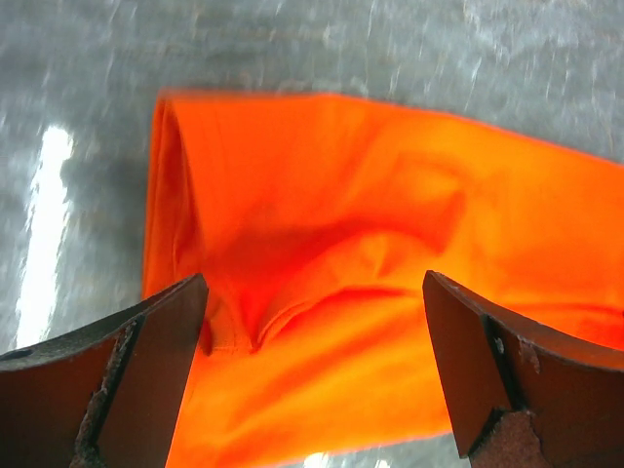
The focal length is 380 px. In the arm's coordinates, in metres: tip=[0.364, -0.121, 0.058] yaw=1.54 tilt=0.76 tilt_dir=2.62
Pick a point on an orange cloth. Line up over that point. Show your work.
Orange cloth: pixel (313, 207)
Spot straight below the gripper: (278, 256)
Gap right in the picture ≈ 0.018 m
Gap up in the picture ≈ 0.023 m
Picture right, in the arm's axes = (cos(yaw), sin(yaw)) = (cos(1.54), sin(1.54)) = (0.031, 1.000)
Picture up, in the arm's axes = (-sin(yaw), cos(yaw)) = (-1.000, 0.031)
Move = gap right · picture right + gap up · picture up = 0.018 · (0.031, 1.000) + 0.023 · (-1.000, 0.031) = (-0.022, 0.019) m
Target = tip + move = (0.364, -0.121) + (-0.022, 0.019) = (0.342, -0.102) m
Length of the move = √((-0.022)² + 0.019²) = 0.029 m
Lined up already (within 0.02 m)? 0.029 ≥ 0.02, so no
